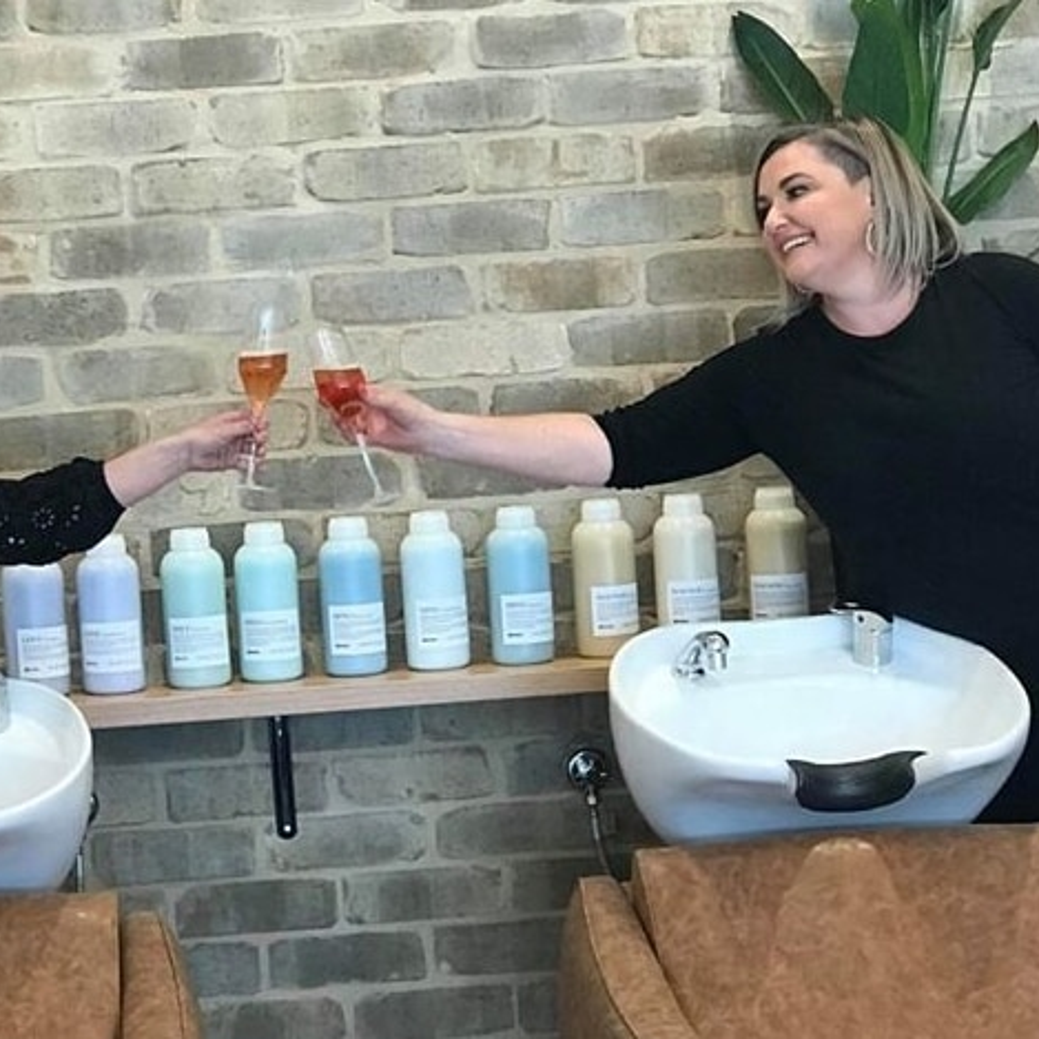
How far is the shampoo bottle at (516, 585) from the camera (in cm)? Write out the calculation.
Edges: (514, 504), (524, 665)
Actual span ≈ 20.0 cm
Span in pixels = √((524 - 514)² + (665 - 504)²) = 161 px
Focal length ≈ 1720 px
Depth = focal length × actual span / span in pixels = 1720 × 20.0 / 161 = 213.7 cm
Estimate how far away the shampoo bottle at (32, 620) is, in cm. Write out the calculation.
Edges: (52, 564), (62, 693)
Actual span ≈ 15.9 cm
Span in pixels = √((62 - 52)² + (693 - 564)²) = 129 px
Depth = focal length × actual span / span in pixels = 1720 × 15.9 / 129 = 212.0 cm
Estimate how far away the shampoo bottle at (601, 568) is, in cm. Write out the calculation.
Edges: (601, 498), (609, 657)
Actual span ≈ 20.0 cm
Span in pixels = √((609 - 601)² + (657 - 498)²) = 159 px
Depth = focal length × actual span / span in pixels = 1720 × 20.0 / 159 = 216.4 cm
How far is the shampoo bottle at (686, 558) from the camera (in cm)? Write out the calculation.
Edges: (680, 493), (690, 623)
Actual span ≈ 16.4 cm
Span in pixels = √((690 - 680)² + (623 - 493)²) = 130 px
Depth = focal length × actual span / span in pixels = 1720 × 16.4 / 130 = 217.0 cm
